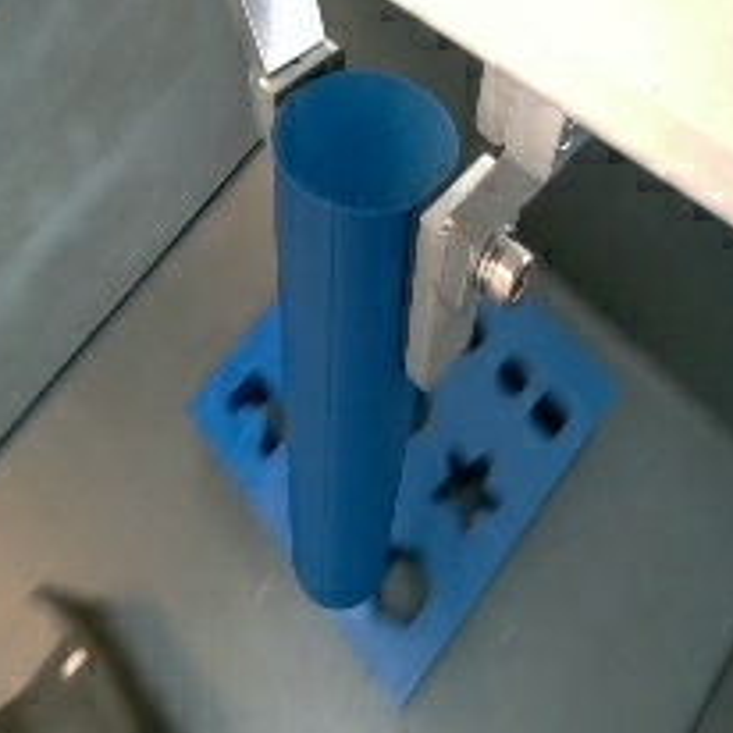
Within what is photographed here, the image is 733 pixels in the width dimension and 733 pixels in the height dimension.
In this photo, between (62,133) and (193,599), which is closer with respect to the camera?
(193,599)

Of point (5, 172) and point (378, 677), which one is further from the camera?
point (5, 172)

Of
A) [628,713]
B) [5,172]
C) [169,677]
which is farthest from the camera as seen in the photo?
[5,172]

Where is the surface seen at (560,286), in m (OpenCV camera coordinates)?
(0.165, -0.051, 0.484)

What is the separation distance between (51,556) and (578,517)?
1.411 feet

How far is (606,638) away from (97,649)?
366 mm

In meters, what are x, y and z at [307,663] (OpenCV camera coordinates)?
(-0.044, 0.168, 0.412)

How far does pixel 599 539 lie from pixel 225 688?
0.295m

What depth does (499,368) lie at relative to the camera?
1.374 feet

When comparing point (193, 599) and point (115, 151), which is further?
point (115, 151)

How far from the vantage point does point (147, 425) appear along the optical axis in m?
0.480

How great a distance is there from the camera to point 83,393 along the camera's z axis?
1.624 ft

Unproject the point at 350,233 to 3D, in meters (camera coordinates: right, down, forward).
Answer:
(-0.003, -0.021, 0.118)

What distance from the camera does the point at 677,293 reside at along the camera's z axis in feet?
1.354

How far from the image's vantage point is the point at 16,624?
1.436ft

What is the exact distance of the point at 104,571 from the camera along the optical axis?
1.460ft

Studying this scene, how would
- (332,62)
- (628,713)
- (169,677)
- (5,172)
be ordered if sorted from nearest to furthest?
(332,62)
(628,713)
(169,677)
(5,172)

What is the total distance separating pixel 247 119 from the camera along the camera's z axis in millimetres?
548

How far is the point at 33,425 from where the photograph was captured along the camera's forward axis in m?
0.490

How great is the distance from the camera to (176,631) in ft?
1.398

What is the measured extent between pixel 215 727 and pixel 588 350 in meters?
0.370

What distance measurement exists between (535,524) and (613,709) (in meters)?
0.107

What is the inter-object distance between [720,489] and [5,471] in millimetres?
593
